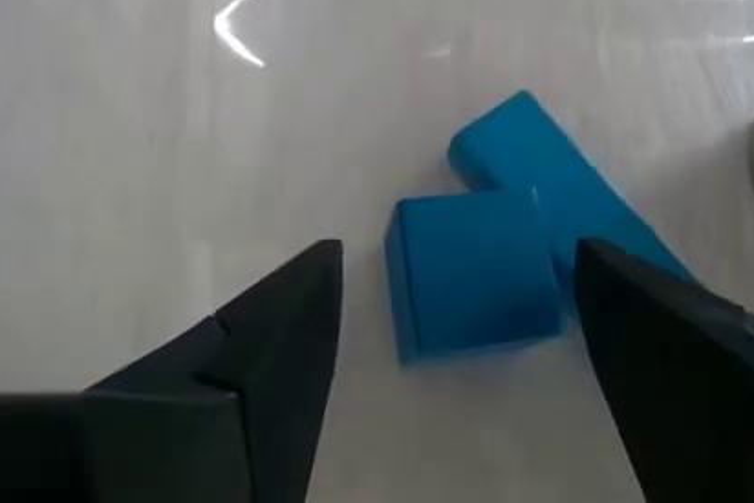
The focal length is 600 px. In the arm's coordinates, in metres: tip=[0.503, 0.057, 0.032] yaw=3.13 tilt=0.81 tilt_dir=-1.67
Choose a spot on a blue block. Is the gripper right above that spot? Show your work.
Blue block: pixel (471, 275)
Going straight down, the gripper lands at: (470, 276)
Offset right in the image ~ 0.000 m
Offset up in the image ~ 0.001 m
Image right, in the arm's axes = (cos(yaw), sin(yaw)) = (cos(3.13), sin(3.13)) = (-1.000, 0.012)
Image up, in the arm's axes = (-sin(yaw), cos(yaw)) = (-0.012, -1.000)
Move = offset right * image right + offset up * image up = 0.000 * (-1.000, 0.012) + 0.001 * (-0.012, -1.000) = (0.000, -0.001) m
Goal = tip + move = (0.503, 0.057) + (0.000, -0.001) = (0.503, 0.056) m
Length of the move = sqrt(0.000**2 + (-0.001)**2) = 0.001 m
Lined up (within 0.02 m)? 0.001 < 0.02, so yes
